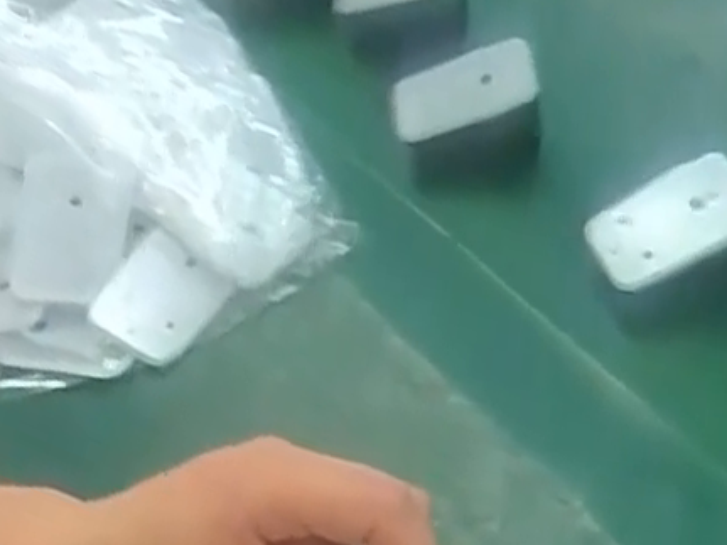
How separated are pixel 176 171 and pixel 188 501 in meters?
0.194

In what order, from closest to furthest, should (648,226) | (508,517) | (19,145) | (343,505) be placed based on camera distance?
(343,505) → (508,517) → (648,226) → (19,145)

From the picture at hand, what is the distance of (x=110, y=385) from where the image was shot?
0.449 meters

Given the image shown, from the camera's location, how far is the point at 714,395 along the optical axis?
433mm

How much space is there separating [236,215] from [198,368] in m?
0.067

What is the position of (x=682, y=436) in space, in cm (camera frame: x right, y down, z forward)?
(12.1, 6.2, 41.5)

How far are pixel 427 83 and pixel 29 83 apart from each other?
6.66 inches

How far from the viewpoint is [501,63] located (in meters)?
0.479

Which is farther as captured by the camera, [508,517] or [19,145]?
[19,145]

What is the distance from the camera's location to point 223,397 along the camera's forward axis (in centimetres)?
44.5

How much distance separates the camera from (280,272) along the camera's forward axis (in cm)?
46.8

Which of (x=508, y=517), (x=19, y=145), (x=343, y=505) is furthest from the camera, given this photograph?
(x=19, y=145)

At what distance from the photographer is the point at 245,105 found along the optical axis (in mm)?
493

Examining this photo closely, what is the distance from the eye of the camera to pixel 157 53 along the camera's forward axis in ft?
1.632

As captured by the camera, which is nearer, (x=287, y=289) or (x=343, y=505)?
(x=343, y=505)

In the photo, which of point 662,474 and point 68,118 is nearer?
point 662,474

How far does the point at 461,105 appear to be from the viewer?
50.0 cm

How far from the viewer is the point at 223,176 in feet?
1.564

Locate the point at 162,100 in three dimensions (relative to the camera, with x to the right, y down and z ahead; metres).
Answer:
(-0.082, -0.071, 0.472)

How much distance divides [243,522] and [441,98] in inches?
10.18

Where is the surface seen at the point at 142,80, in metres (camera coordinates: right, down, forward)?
(-0.093, -0.082, 0.484)

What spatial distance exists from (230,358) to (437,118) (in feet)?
0.481

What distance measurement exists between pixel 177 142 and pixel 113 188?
3.2 cm
